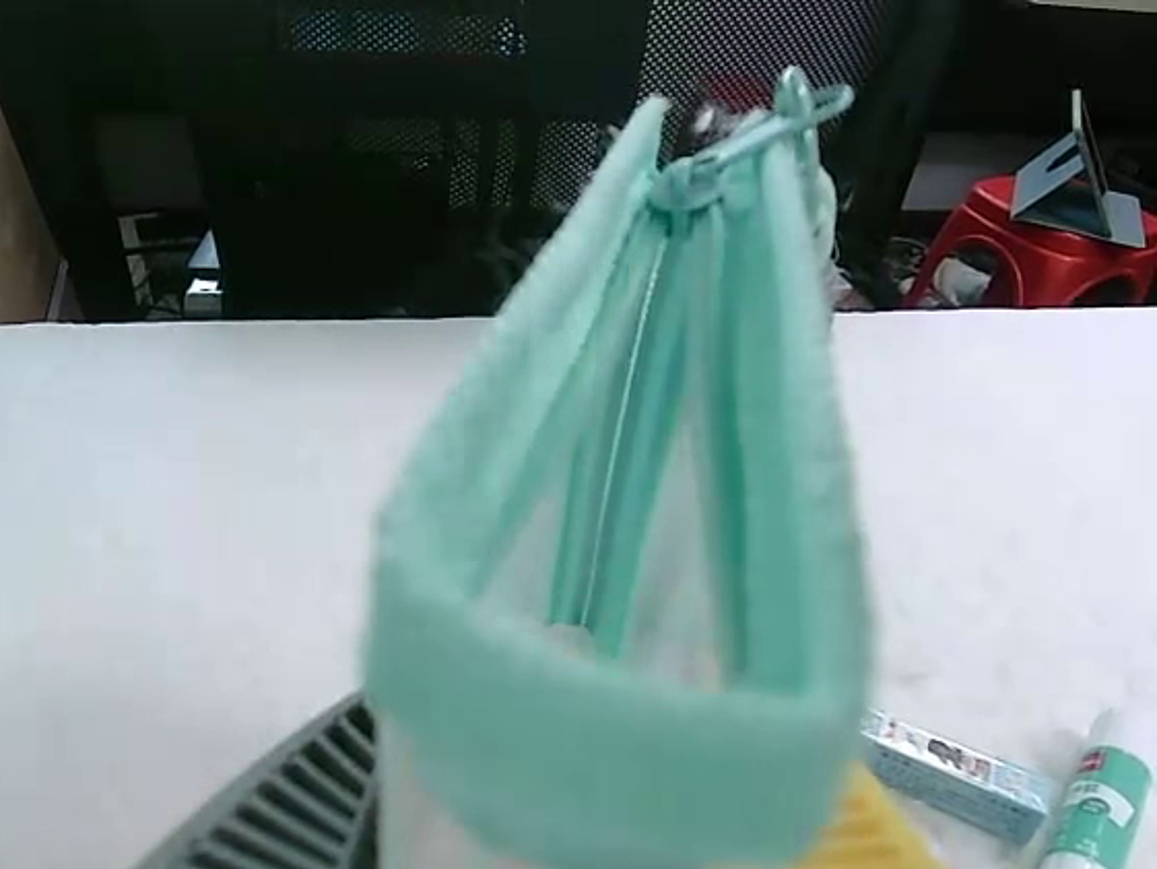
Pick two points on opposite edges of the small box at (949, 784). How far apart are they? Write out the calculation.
True size ≈ 2.0 cm
Edge pixels: (940, 809), (964, 746)
Size in the image = √((964 − 940)² + (809 − 746)²) = 67 px
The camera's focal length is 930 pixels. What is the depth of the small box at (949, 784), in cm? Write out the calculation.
Depth = focal length × true size / size in the image = 930 × 2.0 / 67 = 27.8 cm
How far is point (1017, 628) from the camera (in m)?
0.344
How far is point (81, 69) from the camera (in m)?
1.243
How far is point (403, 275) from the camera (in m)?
0.642
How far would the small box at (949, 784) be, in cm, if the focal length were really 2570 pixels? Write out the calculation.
Depth = focal length × true size / size in the image = 2570 × 2.0 / 67 = 76.7 cm
